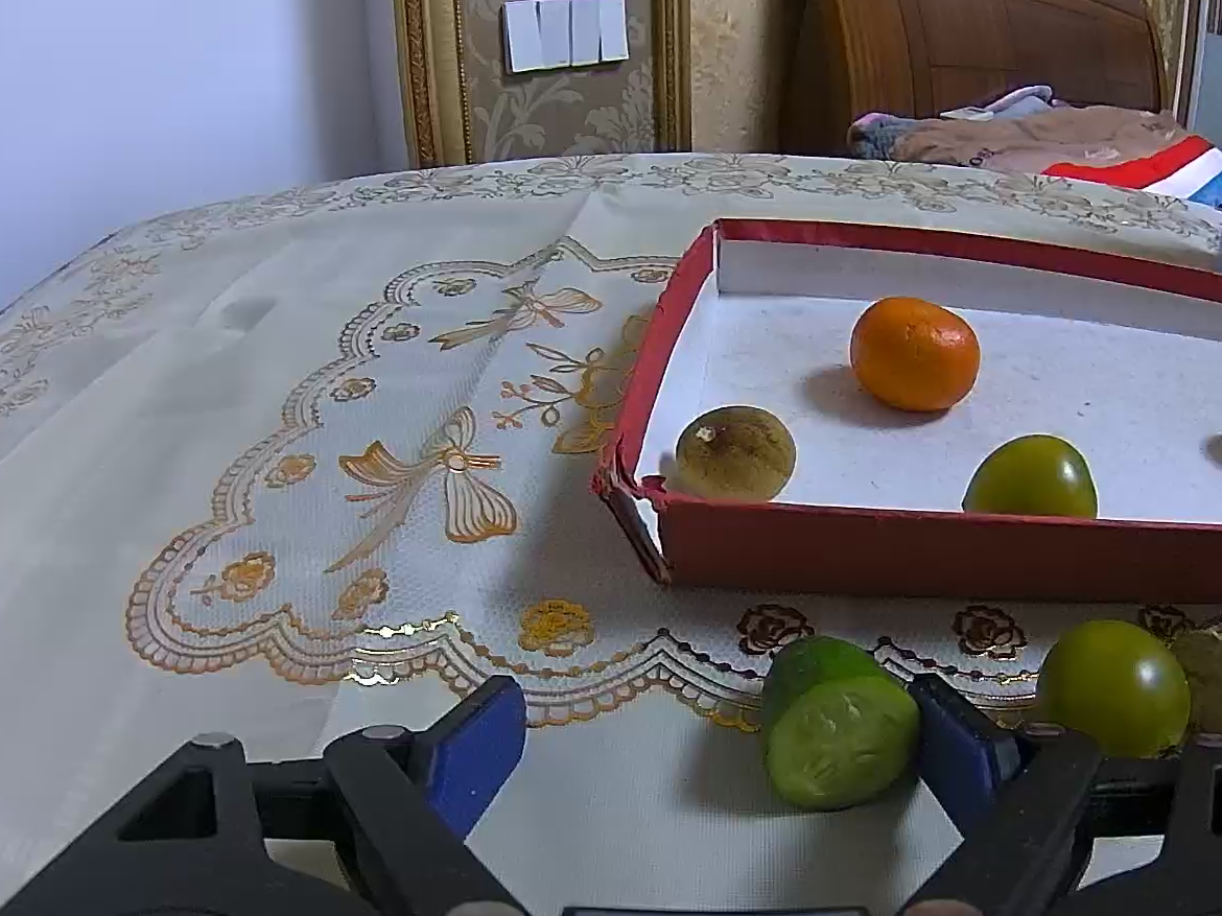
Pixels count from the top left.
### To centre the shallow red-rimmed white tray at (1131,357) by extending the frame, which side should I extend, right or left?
right

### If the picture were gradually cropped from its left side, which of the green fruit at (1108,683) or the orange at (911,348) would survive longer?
the green fruit

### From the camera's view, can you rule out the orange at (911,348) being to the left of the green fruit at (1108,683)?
no

